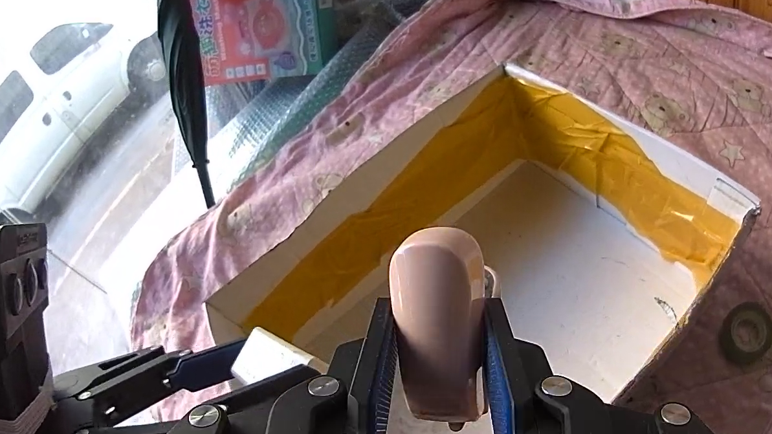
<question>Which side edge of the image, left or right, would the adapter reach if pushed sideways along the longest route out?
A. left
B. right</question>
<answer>B</answer>
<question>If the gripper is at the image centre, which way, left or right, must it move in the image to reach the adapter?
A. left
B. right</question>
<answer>A</answer>
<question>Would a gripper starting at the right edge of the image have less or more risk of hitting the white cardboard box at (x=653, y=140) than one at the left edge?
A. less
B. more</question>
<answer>B</answer>
